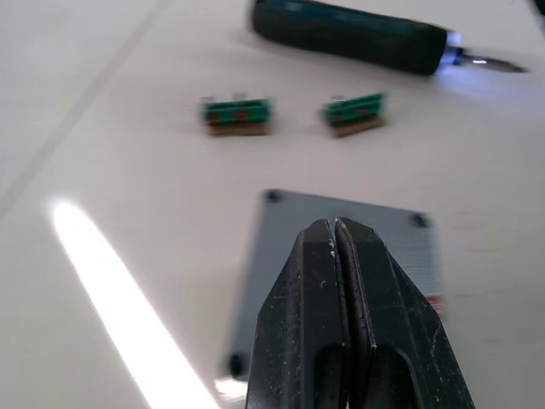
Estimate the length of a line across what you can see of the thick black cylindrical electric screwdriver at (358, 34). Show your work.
Actual size ≈ 25.7 cm
Edges: (251, 11), (524, 71)
Apparent size = √((524 − 251)² + (71 − 11)²) = 280 px
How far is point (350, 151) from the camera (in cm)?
25.7
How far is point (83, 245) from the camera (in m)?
0.20
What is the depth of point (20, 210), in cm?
20.6
